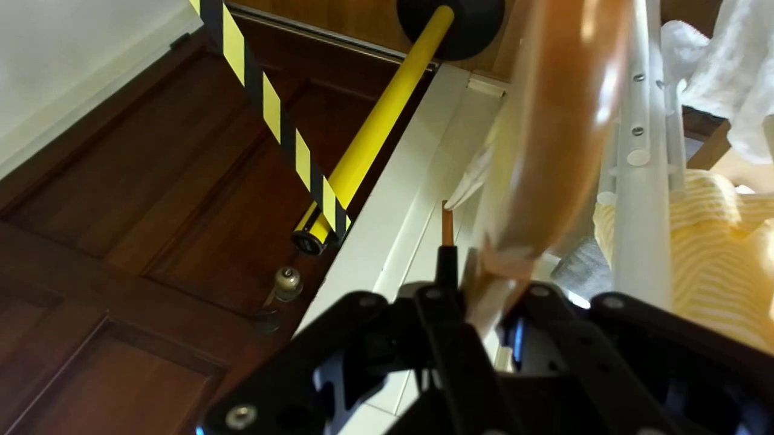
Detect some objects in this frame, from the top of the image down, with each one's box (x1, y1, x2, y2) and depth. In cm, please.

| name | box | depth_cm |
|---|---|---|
| white cloth | [662, 0, 774, 164] | 44.0 |
| white drying rack | [597, 0, 686, 310] | 36.1 |
| yellow stanchion post | [293, 5, 454, 254] | 81.8 |
| dark wooden door | [0, 22, 396, 434] | 104.3 |
| yellow striped cloth | [594, 170, 774, 354] | 35.3 |
| gray cloth | [551, 237, 612, 300] | 99.0 |

